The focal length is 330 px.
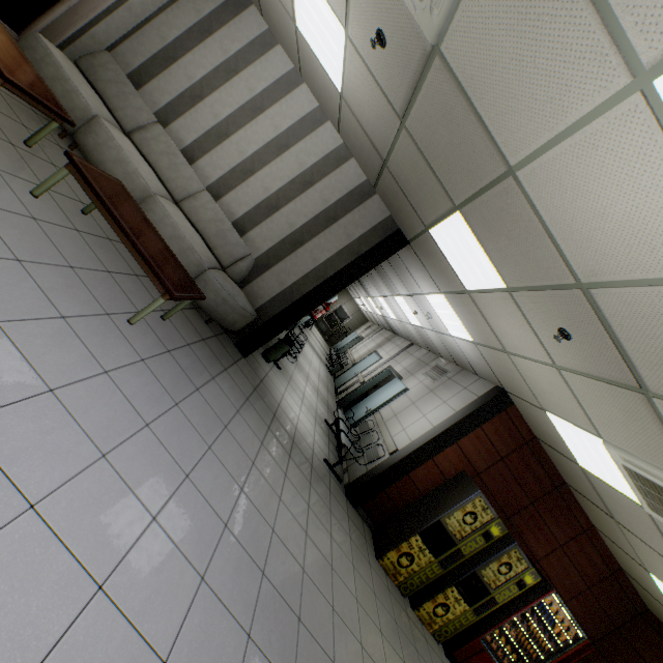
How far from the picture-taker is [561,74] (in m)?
1.68

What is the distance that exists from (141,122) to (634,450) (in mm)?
7365

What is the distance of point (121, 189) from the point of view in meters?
3.58

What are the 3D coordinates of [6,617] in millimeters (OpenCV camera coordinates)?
(-1217, 1073, 1242)

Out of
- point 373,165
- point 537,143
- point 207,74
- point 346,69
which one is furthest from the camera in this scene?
point 207,74

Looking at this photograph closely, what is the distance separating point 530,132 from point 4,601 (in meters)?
3.45

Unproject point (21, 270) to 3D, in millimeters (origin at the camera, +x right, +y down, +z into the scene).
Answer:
(-2205, -431, 2355)

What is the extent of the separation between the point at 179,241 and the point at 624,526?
291 inches

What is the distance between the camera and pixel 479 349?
5.54 m

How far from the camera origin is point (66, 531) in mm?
1597

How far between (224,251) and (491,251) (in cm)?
377

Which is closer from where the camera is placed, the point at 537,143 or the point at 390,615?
the point at 537,143

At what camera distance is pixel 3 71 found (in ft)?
9.11

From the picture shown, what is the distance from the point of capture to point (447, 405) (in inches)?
252

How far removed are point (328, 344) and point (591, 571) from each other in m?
18.6

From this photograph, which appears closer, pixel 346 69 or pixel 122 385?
pixel 122 385

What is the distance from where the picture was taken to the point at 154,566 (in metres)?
1.89

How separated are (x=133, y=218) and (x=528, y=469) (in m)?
6.96

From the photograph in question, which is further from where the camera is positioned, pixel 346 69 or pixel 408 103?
pixel 346 69

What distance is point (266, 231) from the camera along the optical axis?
5.33 meters

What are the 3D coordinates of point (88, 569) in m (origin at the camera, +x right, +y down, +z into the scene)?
(-1.16, 1.13, 1.58)

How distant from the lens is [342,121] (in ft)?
15.4

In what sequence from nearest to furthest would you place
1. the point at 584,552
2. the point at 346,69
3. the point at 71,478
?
the point at 71,478 < the point at 346,69 < the point at 584,552
